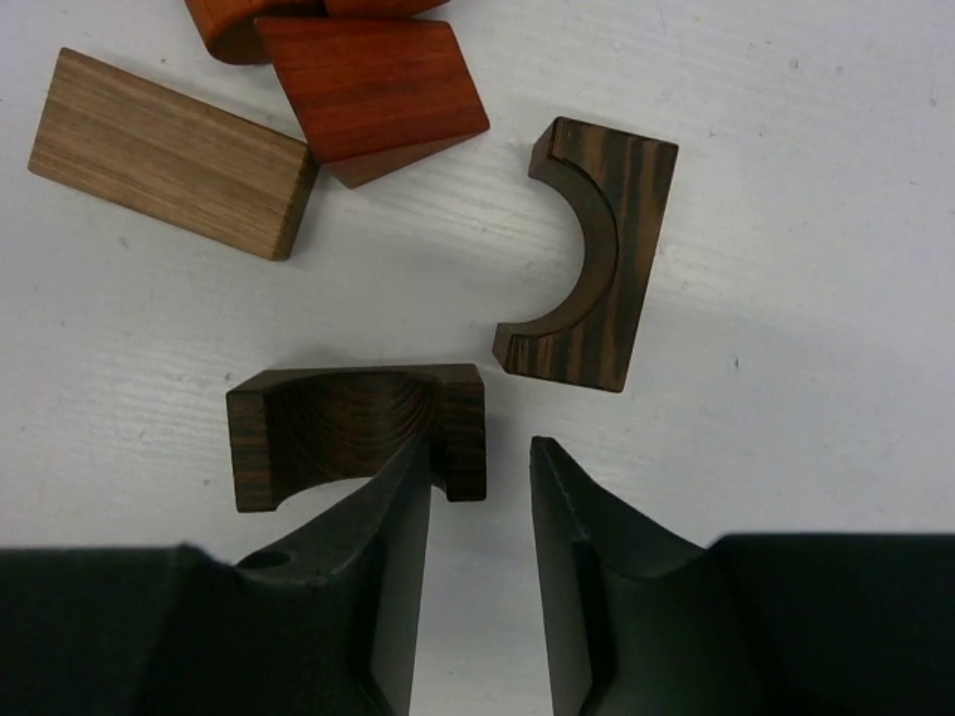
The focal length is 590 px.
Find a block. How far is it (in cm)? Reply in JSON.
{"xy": [121, 137], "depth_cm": 13.3}
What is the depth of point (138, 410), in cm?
15.5
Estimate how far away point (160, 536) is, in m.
0.161
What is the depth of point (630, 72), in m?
0.156
